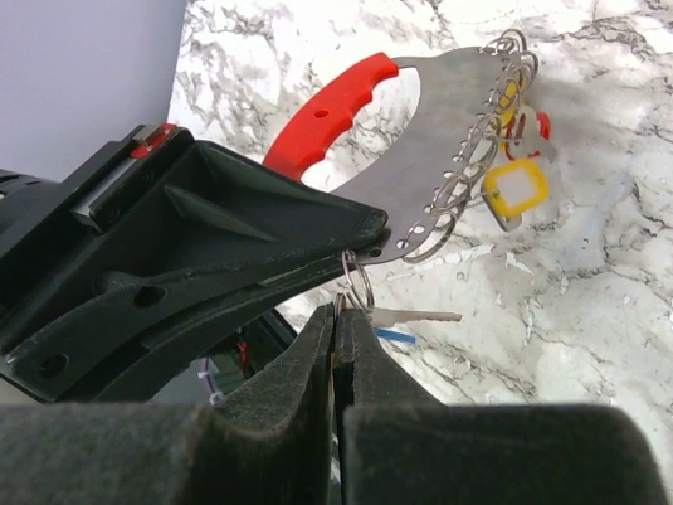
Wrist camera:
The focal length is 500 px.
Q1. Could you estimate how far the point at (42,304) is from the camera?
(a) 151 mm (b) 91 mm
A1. a

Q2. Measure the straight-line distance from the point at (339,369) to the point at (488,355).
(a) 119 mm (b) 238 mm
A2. b

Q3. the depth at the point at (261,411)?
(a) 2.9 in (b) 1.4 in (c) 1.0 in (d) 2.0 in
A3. a

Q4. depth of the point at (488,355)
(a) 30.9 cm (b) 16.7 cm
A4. a

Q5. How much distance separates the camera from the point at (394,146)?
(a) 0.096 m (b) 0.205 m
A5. b

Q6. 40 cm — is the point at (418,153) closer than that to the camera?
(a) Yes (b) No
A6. a

